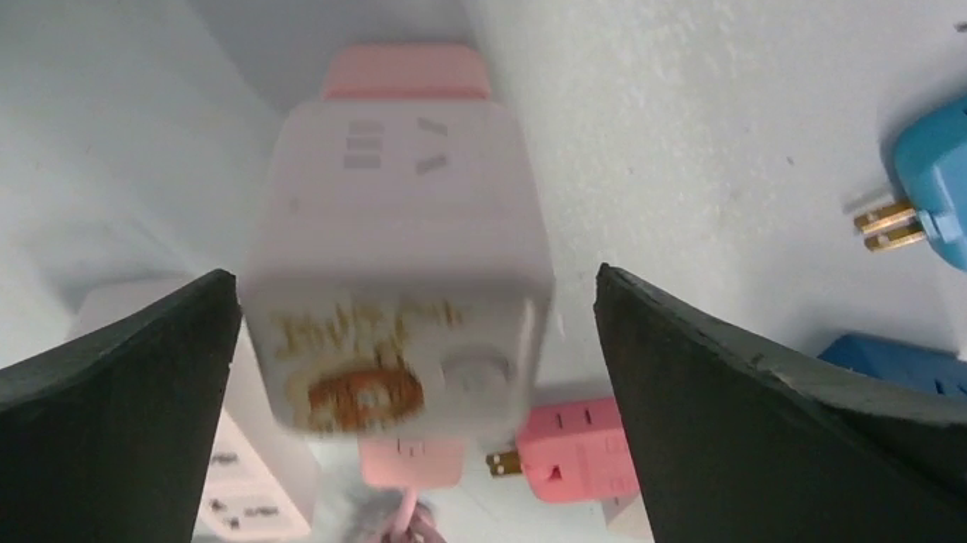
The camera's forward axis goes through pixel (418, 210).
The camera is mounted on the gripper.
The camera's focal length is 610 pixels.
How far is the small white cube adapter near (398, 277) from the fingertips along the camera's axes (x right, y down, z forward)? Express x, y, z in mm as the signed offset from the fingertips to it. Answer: (-3, -6, -48)
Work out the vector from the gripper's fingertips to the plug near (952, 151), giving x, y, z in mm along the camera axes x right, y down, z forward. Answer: (151, -34, 20)
